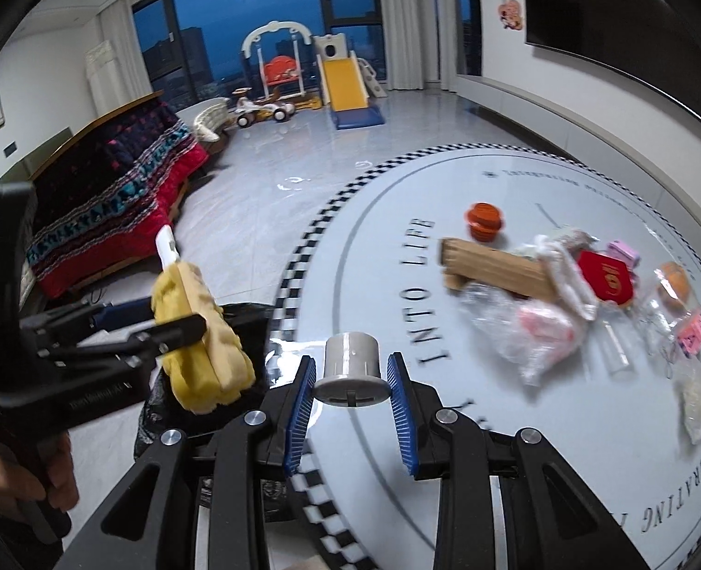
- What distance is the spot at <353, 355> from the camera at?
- 0.110 m
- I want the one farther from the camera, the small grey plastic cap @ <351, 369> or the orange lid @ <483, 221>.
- The orange lid
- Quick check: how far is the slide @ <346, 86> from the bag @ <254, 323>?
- 2.381 m
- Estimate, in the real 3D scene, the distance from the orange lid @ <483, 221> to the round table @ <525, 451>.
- 0.256 m
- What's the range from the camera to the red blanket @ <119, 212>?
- 0.753 m
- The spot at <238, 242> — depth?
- 1.032 m
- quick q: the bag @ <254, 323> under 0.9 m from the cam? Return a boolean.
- True
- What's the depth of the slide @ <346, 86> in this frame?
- 2.051 m
